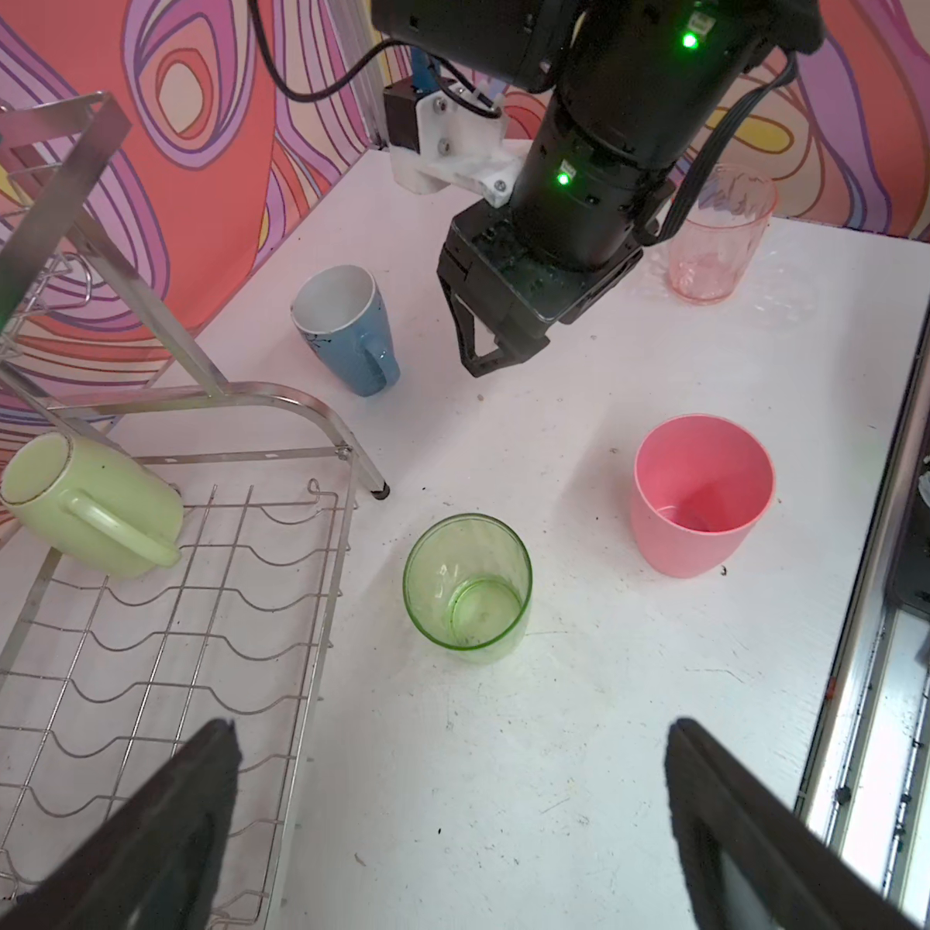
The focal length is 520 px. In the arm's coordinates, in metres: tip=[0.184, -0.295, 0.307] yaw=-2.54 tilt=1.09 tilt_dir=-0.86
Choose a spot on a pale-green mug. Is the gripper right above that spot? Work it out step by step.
Pale-green mug: pixel (95, 502)
Where the gripper would land: (539, 820)
Gap right in the picture ≈ -0.283 m
Gap up in the picture ≈ 0.174 m
Picture right, in the arm's axes = (cos(yaw), sin(yaw)) = (cos(-2.54), sin(-2.54)) = (-0.824, -0.566)
Picture up, in the arm's axes = (-sin(yaw), cos(yaw)) = (0.566, -0.824)
Move = gap right * picture right + gap up * picture up = -0.283 * (-0.824, -0.566) + 0.174 * (0.566, -0.824) = (0.332, 0.017) m
New position = tip + move = (0.184, -0.295) + (0.332, 0.017) = (0.516, -0.278) m
Length of the move = sqrt(0.332^2 + 0.017^2) = 0.332 m
Lined up (within 0.02 m)? 0.332 >= 0.02, so no
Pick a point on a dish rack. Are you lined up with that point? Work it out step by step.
Dish rack: pixel (225, 392)
Where the gripper would land: (539, 820)
Gap right in the picture ≈ -0.184 m
Gap up in the picture ≈ 0.232 m
Picture right, in the arm's axes = (cos(yaw), sin(yaw)) = (cos(-2.54), sin(-2.54)) = (-0.824, -0.566)
Picture up, in the arm's axes = (-sin(yaw), cos(yaw)) = (0.566, -0.824)
Move = gap right * picture right + gap up * picture up = -0.184 * (-0.824, -0.566) + 0.232 * (0.566, -0.824) = (0.283, -0.087) m
New position = tip + move = (0.184, -0.295) + (0.283, -0.087) = (0.467, -0.382) m
Length of the move = sqrt(0.283^2 + (-0.087)^2) = 0.296 m
Lined up (within 0.02 m)? 0.296 >= 0.02, so no
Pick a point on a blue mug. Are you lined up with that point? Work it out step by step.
Blue mug: pixel (346, 330)
Where the gripper would land: (539, 820)
Gap right in the picture ≈ -0.125 m
Gap up in the picture ≈ 0.329 m
Picture right, in the arm's axes = (cos(yaw), sin(yaw)) = (cos(-2.54), sin(-2.54)) = (-0.824, -0.566)
Picture up, in the arm's axes = (-sin(yaw), cos(yaw)) = (0.566, -0.824)
Move = gap right * picture right + gap up * picture up = -0.125 * (-0.824, -0.566) + 0.329 * (0.566, -0.824) = (0.289, -0.200) m
New position = tip + move = (0.184, -0.295) + (0.289, -0.200) = (0.473, -0.495) m
Length of the move = sqrt(0.289^2 + (-0.200)^2) = 0.351 m
Lined up (within 0.02 m)? 0.351 >= 0.02, so no
